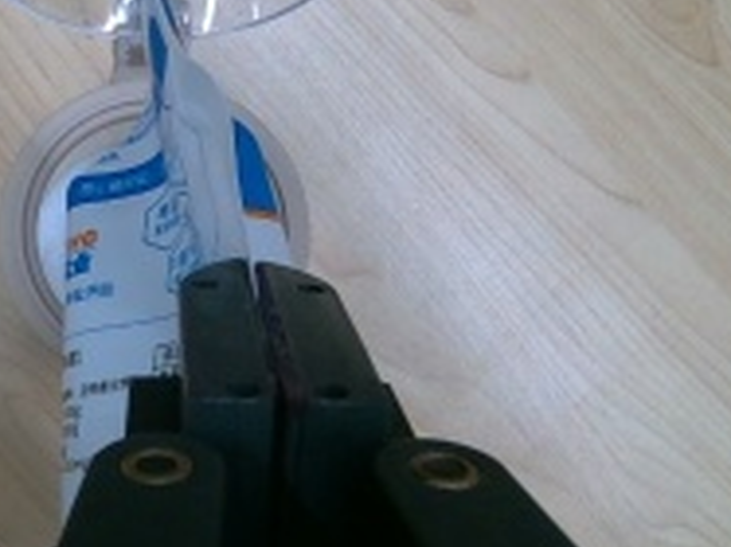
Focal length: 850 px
<question>Roughly how far is the surface at (13, 302) from the container at (37, 220) in the actual scene?</question>
<answer>3.1 centimeters</answer>
<question>Roughly how far is the surface at (607, 521) from the surface at (334, 169) in the actual scene?</question>
<answer>16.7 centimeters</answer>
<question>Roughly how far is the surface at (173, 502) from the surface at (709, 404) in the actual scene?</question>
<answer>32.5 centimeters</answer>
<question>Roughly how far is the surface at (541, 373) from the surface at (13, 291) in the actual scene?</question>
<answer>19.8 centimeters</answer>
<question>How far away does the surface at (541, 373) sit from the point where this was shot?</question>
<answer>33.9 centimeters</answer>
<question>From this vantage point, how far off is the container at (37, 220)?</question>
<answer>28.8 centimeters</answer>
